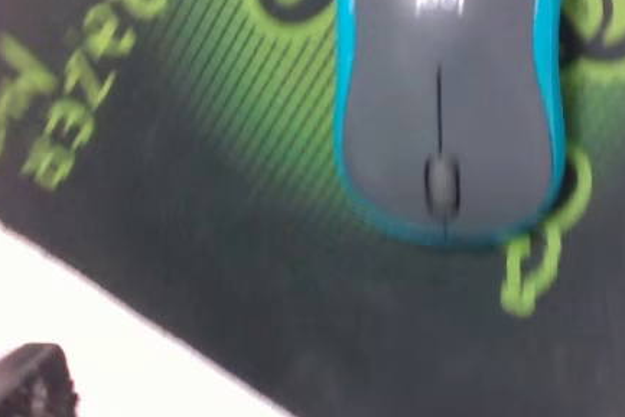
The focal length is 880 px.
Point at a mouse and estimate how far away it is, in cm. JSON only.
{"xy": [448, 68], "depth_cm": 21.0}
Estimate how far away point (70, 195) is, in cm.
26.8
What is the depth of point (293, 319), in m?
0.264
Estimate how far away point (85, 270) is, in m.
0.273
